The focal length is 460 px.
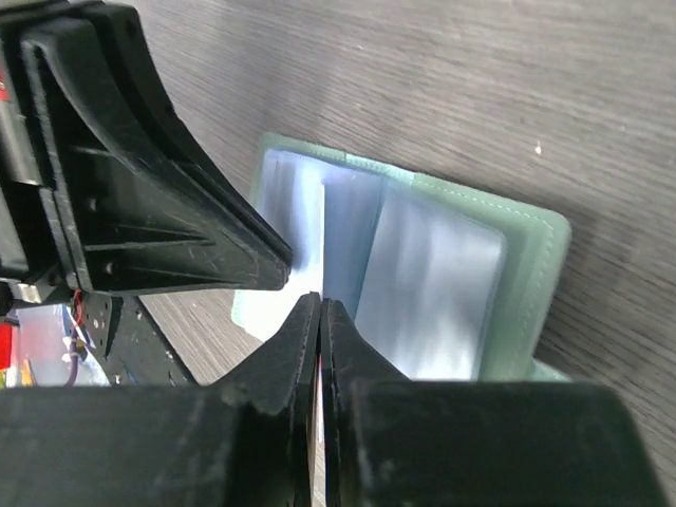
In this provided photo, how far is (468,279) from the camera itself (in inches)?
6.02

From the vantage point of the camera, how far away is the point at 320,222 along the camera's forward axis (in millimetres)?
190

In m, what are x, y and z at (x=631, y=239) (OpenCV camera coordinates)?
(0.079, -0.004, 0.124)

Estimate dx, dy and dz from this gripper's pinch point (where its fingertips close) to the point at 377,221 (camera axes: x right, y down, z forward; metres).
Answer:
(0.022, -0.030, 0.030)

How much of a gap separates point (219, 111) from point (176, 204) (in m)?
0.12

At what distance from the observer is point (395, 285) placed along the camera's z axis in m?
0.17

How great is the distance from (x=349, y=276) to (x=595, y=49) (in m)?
0.11

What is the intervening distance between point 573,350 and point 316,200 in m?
0.11

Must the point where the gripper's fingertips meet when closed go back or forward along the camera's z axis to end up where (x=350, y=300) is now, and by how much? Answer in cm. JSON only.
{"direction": "forward", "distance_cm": 3.6}

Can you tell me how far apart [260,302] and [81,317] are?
0.974ft

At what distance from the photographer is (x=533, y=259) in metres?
0.14

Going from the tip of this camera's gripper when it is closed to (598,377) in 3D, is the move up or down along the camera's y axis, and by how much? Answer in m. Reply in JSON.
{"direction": "down", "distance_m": 0.018}

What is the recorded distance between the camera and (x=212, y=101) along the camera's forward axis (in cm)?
26.7

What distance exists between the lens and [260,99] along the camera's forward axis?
234mm

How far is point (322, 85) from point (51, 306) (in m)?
0.52

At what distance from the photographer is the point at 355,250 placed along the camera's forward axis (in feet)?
0.60

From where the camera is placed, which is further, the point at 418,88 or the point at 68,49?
the point at 418,88

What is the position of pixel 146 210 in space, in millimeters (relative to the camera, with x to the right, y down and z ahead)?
(-73, -16, 172)

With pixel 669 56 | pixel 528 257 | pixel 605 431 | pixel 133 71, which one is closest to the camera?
pixel 605 431

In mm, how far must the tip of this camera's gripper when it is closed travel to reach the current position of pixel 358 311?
40

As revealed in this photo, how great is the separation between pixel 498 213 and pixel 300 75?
0.387ft

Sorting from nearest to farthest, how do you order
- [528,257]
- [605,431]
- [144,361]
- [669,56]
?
1. [605,431]
2. [669,56]
3. [528,257]
4. [144,361]

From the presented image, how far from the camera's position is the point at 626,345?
0.415 feet

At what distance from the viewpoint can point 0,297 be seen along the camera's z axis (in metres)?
0.39

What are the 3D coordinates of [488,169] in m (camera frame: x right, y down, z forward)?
(0.049, -0.028, 0.151)

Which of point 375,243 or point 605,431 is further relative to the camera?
point 375,243
